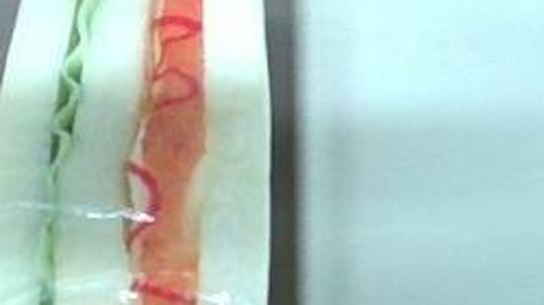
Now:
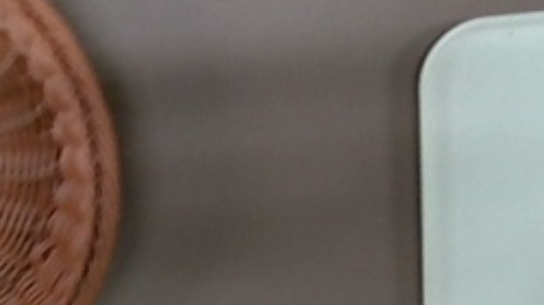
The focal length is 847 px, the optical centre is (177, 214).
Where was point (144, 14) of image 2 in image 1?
out of view
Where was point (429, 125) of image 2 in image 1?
[308, 83]
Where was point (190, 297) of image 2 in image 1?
out of view
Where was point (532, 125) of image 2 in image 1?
[474, 94]
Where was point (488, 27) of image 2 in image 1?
out of view
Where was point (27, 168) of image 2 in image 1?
out of view
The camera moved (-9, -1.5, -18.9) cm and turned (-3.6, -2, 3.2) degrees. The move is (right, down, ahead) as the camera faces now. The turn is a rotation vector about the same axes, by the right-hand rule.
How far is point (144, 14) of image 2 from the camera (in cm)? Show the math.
Same point in image 1: out of view, so can't triangulate
Depth by eye: about 45.5 cm
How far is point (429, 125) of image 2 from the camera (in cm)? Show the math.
Same point in image 1: (308, 83)
Lens distortion: small
Corrected for the turn = (308, 83) rotated by (3.6, 2, -3.2) degrees = (331, 19)
Shift in y = 19 - 125 = -106 px
Pixels from centre = 19 - 214 = -195 px
Depth = (focal length * move down - pixels from centre * move ahead) / shift = (847 * (-1.5) - (-195) * (-18.9)) / (-106) = (-1270.5 - 3685.5) / (-106) = -4956 / (-106) = 46.8 cm
